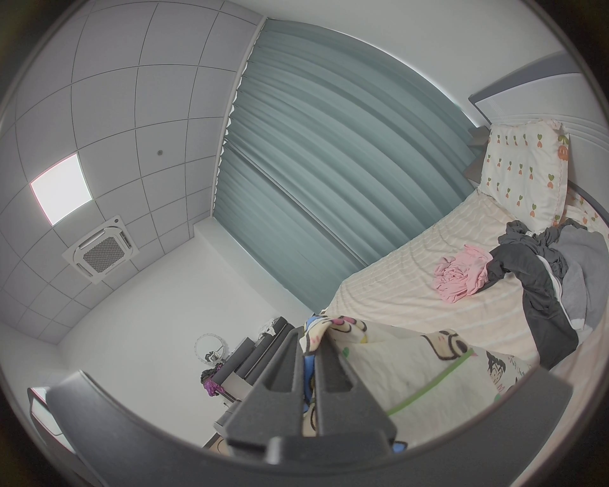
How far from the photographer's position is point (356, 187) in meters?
1.489

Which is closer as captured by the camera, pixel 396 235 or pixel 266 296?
pixel 396 235

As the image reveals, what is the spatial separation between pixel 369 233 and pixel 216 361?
9.680 feet

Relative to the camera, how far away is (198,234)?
2.949 metres

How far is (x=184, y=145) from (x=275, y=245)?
74.75 inches

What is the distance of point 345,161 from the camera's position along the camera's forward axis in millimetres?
1408

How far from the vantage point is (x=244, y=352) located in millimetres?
2174

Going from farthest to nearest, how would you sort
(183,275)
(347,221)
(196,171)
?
(183,275), (196,171), (347,221)

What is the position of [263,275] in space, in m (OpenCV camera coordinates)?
(-0.768, 0.600, 3.012)

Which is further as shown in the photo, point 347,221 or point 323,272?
point 323,272

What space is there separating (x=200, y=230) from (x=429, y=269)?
347.9 cm

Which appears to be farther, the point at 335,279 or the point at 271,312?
the point at 271,312

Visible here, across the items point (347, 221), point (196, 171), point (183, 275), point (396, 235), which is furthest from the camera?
point (183, 275)

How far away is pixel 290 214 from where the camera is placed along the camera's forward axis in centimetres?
208.0

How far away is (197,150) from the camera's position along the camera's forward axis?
179.7 centimetres

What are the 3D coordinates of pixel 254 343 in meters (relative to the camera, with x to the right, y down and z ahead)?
(-0.791, 1.596, 2.325)

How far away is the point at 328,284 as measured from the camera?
2375 millimetres

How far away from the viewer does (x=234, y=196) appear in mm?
2474

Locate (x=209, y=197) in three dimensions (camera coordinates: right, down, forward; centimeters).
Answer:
(-174.8, -86.1, 271.2)

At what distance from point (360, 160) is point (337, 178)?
28.8 cm

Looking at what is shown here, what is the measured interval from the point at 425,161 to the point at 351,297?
4.319ft

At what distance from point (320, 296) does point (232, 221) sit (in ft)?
6.781

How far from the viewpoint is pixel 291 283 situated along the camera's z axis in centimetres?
287.3
